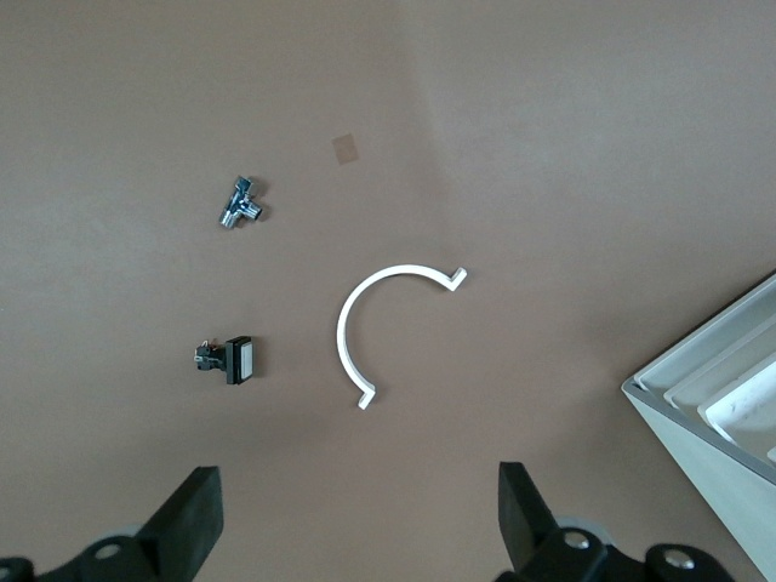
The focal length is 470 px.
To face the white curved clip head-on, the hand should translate 7.7cm to the right and 4.4cm up.
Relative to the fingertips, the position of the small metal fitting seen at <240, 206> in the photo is higher.
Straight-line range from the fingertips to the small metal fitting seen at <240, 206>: 41.9cm.
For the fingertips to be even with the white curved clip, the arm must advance 36.9cm.
